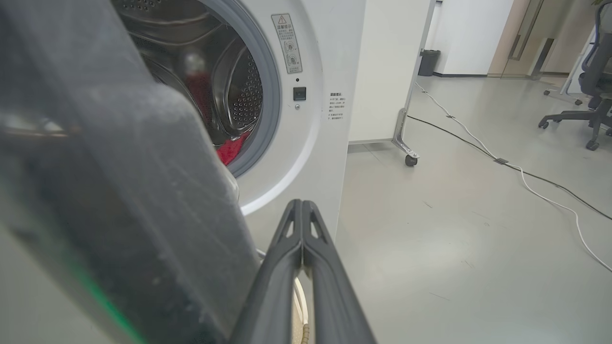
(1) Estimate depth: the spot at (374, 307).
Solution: It's about 21.6 inches away.
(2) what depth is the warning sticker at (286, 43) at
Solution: 13.7 inches.
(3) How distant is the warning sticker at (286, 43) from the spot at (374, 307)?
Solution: Close to 23.1 inches.
